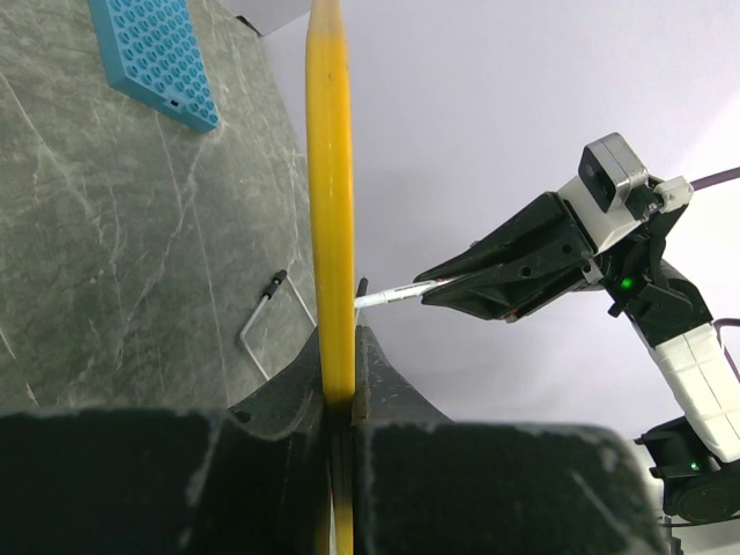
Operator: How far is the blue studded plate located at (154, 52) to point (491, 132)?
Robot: 532 mm or so.
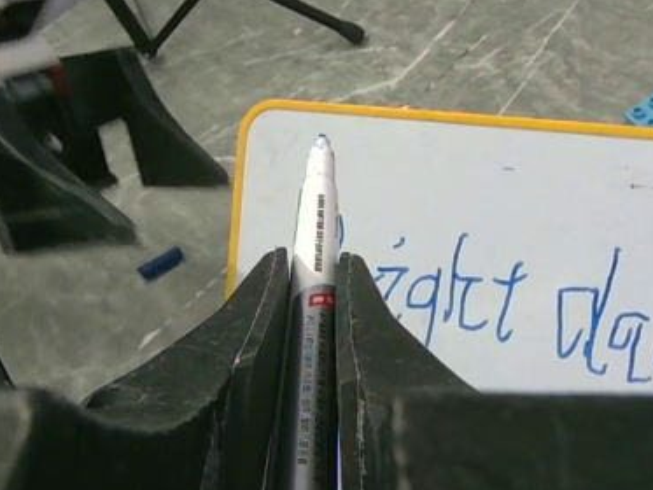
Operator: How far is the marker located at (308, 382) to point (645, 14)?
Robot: 624 mm or so.
